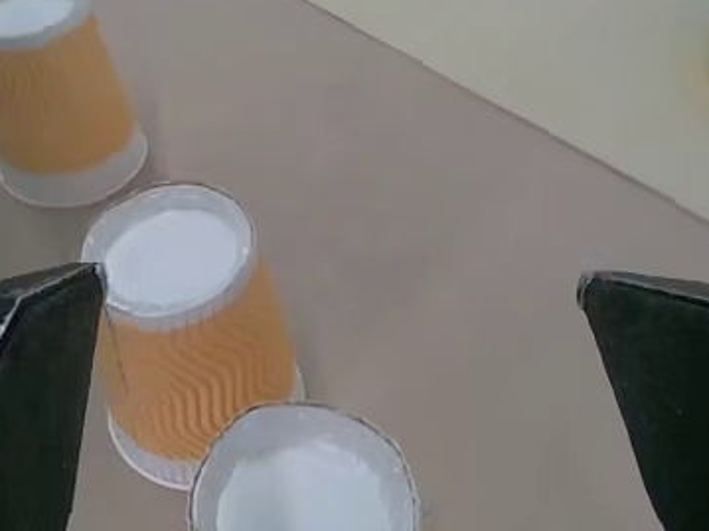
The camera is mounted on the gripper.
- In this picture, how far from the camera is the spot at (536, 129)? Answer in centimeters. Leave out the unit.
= 40.3
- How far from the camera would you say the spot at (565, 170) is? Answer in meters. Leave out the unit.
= 0.382
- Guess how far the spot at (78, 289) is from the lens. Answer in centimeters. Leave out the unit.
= 8.7
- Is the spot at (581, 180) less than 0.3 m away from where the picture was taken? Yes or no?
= No.
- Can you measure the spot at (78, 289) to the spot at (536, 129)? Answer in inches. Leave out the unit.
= 13.6
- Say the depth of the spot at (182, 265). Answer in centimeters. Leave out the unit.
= 22.6
